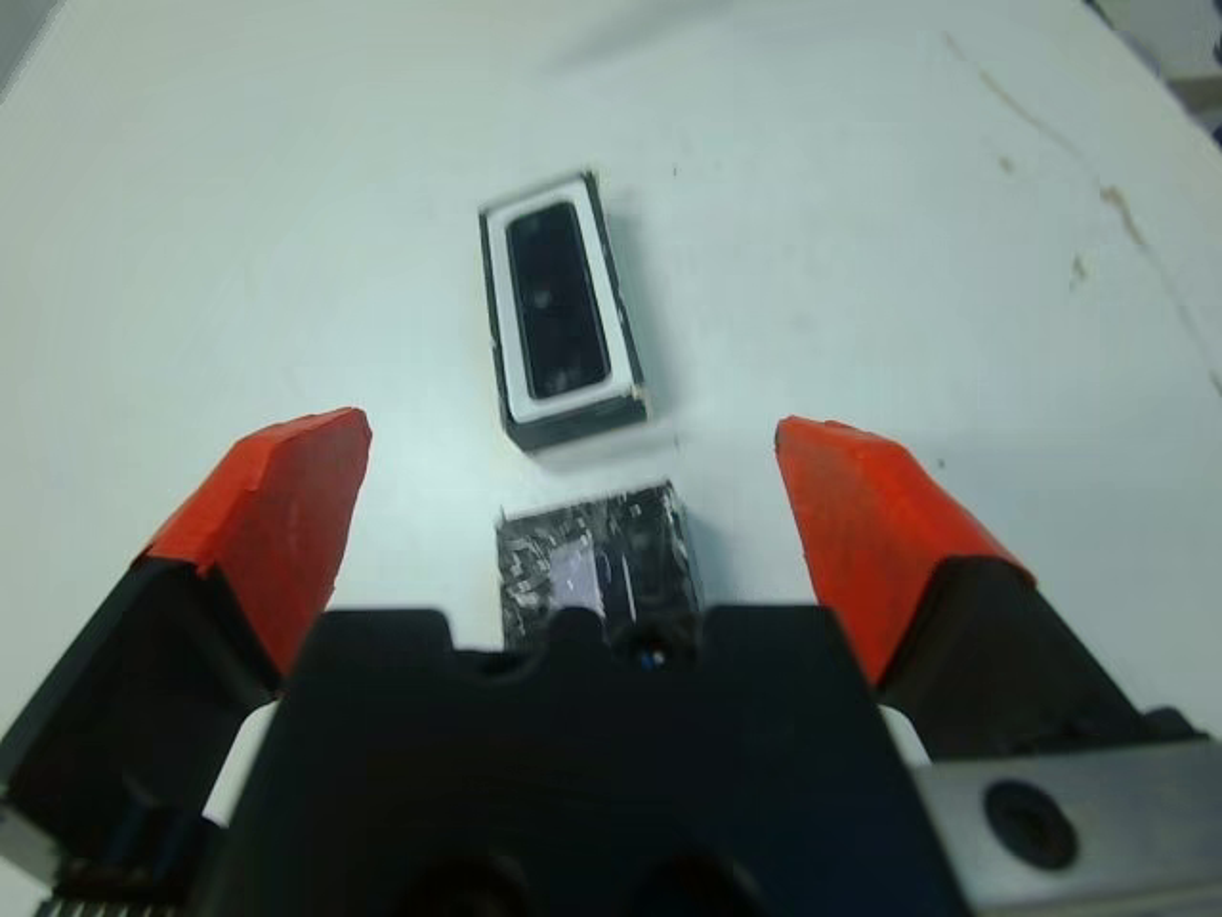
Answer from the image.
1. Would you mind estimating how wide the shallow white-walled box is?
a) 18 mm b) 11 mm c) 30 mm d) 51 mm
d) 51 mm
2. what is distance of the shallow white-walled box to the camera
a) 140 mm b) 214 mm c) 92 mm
b) 214 mm
